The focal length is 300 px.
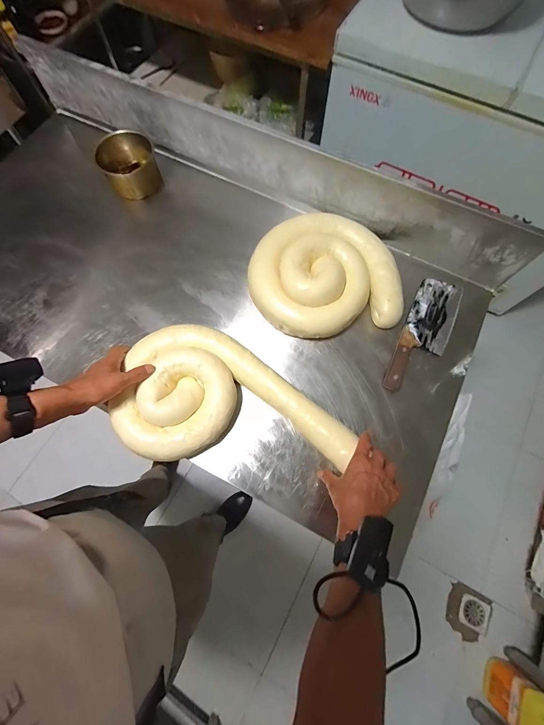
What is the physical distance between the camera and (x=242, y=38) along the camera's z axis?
1047 mm

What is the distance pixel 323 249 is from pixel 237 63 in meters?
1.336

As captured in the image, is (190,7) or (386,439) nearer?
(386,439)

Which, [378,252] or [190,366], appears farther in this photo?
[378,252]

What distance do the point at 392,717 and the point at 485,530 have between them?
2.577 ft

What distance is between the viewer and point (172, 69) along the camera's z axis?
151.5 cm

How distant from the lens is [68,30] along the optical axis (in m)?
1.508

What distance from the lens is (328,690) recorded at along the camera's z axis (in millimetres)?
282

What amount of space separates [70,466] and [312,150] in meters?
1.470

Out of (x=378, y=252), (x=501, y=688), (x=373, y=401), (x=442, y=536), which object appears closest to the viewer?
(x=373, y=401)

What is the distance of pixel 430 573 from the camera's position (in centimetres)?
135.3

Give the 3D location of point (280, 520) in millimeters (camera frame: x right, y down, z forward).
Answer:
(39, 703, 1354)

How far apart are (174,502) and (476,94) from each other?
5.638ft

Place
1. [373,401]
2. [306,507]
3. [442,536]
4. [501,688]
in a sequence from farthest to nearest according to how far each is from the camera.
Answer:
[442,536]
[501,688]
[373,401]
[306,507]

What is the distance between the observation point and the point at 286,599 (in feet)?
3.801

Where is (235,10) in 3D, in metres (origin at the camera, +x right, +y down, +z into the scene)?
(-0.129, -1.232, 1.062)

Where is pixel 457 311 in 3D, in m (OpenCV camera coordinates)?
(0.387, -0.107, 0.633)

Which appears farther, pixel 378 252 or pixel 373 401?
pixel 378 252

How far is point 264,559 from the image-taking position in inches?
50.41

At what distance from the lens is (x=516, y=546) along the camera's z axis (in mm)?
1239

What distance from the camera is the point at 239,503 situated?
123.2cm

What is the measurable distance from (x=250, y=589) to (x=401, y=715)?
25.91 inches

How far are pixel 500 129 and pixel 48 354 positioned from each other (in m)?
1.334
